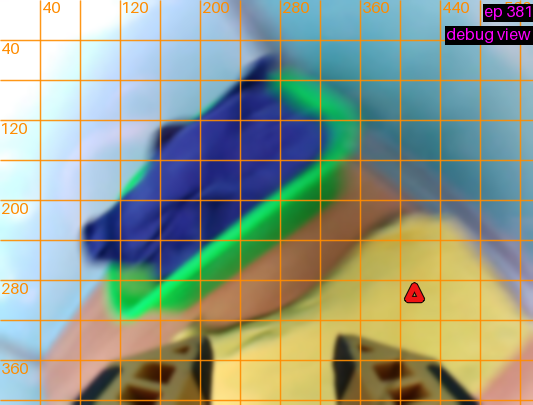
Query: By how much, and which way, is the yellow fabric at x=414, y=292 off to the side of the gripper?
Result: 5.0 inches to the right.
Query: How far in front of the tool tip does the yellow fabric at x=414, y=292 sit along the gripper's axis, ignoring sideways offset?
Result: 4.3 inches.
